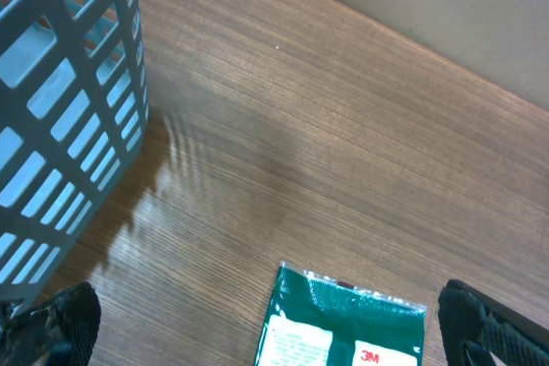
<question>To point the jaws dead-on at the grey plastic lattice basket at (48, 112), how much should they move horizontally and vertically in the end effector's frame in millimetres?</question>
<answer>98 left and 37 up</answer>
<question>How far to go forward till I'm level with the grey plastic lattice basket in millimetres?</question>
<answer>72</answer>
